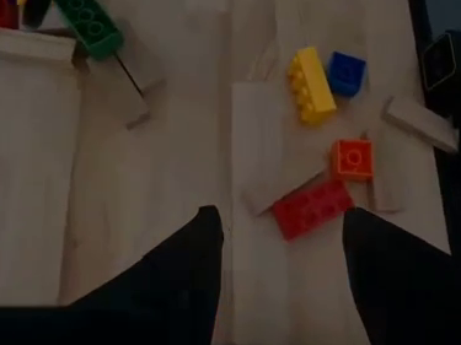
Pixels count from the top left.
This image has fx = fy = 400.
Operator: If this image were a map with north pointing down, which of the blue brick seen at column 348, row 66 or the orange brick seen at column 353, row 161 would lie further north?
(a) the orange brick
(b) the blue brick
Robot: (a) the orange brick
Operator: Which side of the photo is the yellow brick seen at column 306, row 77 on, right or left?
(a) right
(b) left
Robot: (a) right
